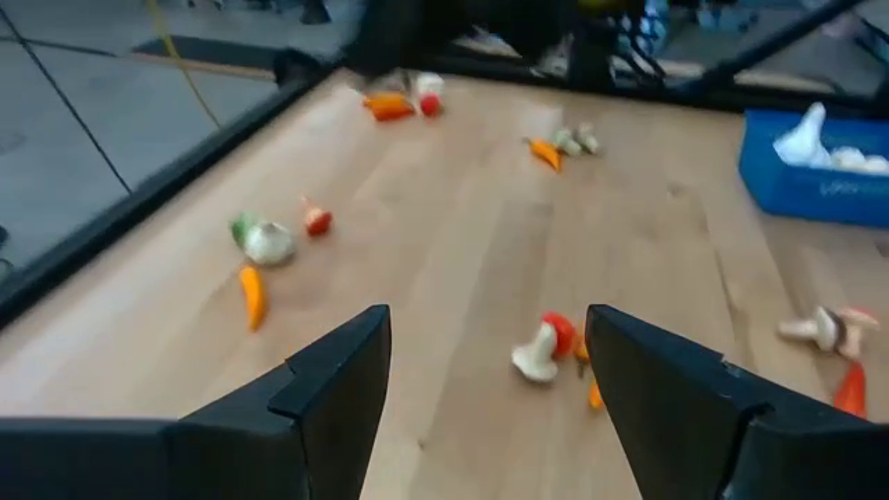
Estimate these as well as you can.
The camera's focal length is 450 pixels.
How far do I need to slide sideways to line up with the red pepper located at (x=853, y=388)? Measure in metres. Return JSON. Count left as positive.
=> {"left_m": -0.240}
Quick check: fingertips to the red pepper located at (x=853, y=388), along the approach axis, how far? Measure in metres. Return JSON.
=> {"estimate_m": 0.135}
